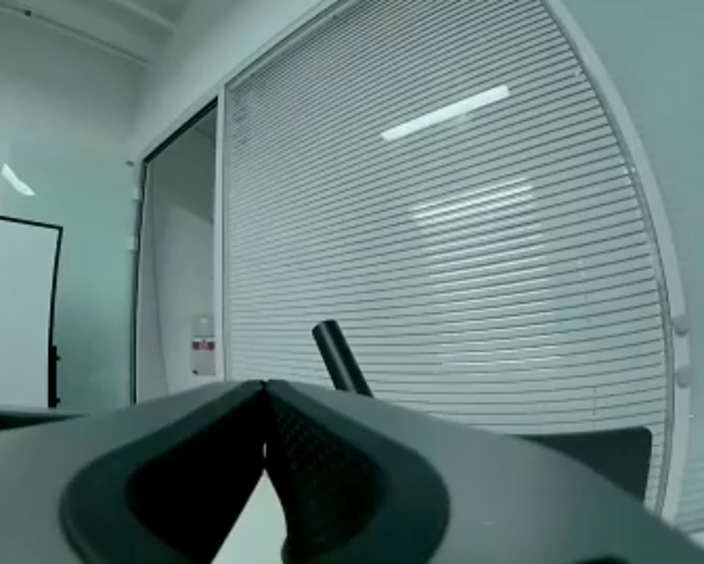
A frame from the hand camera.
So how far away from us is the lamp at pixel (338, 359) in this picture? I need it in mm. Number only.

465

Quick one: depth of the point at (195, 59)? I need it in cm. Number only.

133.9

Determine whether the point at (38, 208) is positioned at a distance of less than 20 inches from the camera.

no

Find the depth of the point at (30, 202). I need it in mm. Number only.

1133

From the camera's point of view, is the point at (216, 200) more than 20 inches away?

yes

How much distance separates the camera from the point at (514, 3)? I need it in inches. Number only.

25.0

